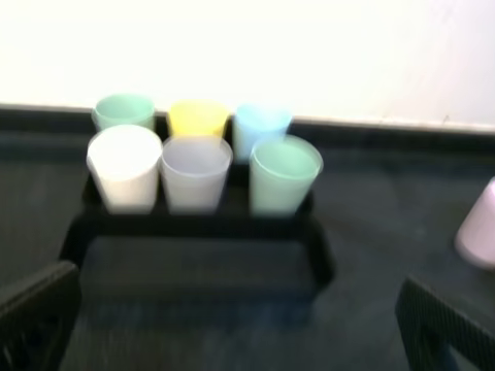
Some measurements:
If we want the green cup at 285,159 and the white cup at 124,150 less likely to touch, which way should the green cup at 285,159 be nudged sideways in the picture, left or right?
Options: right | left
Answer: right
Mirror the photo across its vertical centre line. From the green cup at 285,159, which way is the yellow cup at 198,116 now, right or left?
Options: right | left
Answer: right
